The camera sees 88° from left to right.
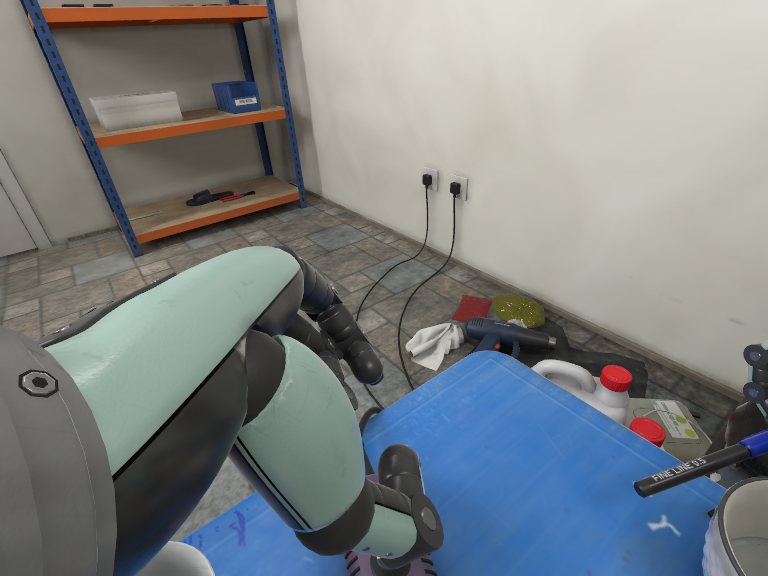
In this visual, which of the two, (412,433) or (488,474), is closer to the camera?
(488,474)

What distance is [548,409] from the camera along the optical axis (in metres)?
0.37

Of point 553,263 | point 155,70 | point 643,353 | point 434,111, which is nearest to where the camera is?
point 643,353

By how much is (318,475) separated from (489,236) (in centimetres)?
142.6

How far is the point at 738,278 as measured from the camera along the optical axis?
2.945 ft

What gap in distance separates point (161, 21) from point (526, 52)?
5.865ft

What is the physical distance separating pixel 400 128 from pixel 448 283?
657mm

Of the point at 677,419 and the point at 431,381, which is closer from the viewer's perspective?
the point at 431,381

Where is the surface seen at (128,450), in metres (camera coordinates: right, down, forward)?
(-0.035, 0.022, 0.055)

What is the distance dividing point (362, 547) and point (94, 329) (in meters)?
0.09

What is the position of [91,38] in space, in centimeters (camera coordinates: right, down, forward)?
(-131.9, -112.5, 180.6)

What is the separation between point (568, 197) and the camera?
1149 mm

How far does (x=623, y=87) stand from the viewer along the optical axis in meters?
0.94

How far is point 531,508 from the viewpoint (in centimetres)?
29.5

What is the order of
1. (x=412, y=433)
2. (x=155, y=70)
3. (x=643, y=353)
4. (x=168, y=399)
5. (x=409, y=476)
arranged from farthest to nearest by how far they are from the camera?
(x=155, y=70) > (x=643, y=353) > (x=412, y=433) > (x=409, y=476) > (x=168, y=399)

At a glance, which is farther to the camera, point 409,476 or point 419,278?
point 419,278

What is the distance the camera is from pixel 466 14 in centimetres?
119.6

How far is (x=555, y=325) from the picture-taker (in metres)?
1.26

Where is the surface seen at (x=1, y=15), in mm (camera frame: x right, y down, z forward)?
(-1546, -1102, 1619)

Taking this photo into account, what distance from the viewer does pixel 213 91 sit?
2033 mm

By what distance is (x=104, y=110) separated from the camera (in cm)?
165.8

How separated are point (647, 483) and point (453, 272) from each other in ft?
4.42

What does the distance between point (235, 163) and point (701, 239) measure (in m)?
2.28
